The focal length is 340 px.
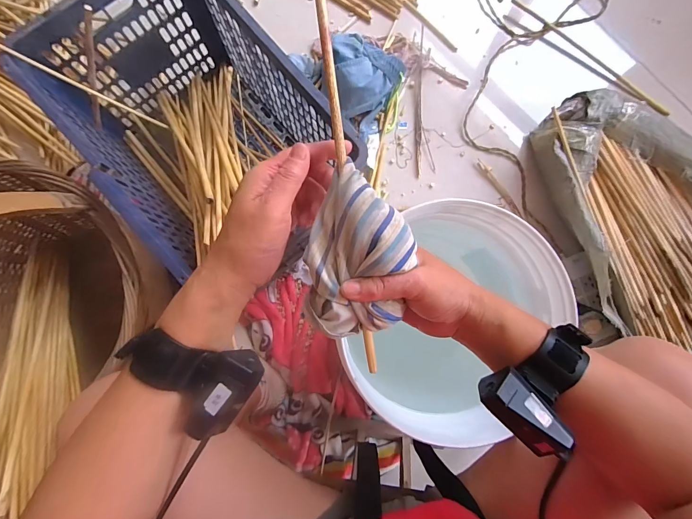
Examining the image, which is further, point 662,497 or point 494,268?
point 494,268

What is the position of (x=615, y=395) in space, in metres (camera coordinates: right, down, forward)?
(0.201, 0.102, 0.246)

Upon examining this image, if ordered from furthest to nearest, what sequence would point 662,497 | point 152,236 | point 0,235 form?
point 0,235 → point 152,236 → point 662,497

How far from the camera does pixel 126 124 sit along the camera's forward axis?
2.626 feet

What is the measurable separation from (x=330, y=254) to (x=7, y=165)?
0.612 meters

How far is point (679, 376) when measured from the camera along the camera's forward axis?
0.296 meters

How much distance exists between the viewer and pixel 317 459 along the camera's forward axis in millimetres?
702

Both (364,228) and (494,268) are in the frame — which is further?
(494,268)

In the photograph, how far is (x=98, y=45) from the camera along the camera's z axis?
0.638 metres

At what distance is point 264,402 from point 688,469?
608 millimetres

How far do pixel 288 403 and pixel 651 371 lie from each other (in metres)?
0.640

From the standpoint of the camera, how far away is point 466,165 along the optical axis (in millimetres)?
812

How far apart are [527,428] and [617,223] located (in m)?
0.721

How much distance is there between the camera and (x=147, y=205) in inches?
23.33

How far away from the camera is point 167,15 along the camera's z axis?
65.9 cm

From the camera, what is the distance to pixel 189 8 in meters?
0.674

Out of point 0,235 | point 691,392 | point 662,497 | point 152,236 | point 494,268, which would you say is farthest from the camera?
point 0,235

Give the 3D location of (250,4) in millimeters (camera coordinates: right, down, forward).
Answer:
(-234, -630, 868)

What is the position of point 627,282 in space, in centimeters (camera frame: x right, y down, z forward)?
(63.0, 5.2, 73.9)

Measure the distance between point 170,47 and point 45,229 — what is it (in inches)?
18.12

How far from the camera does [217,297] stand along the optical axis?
0.864ft

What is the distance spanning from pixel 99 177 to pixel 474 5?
92.4cm

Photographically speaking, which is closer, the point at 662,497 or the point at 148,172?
the point at 662,497
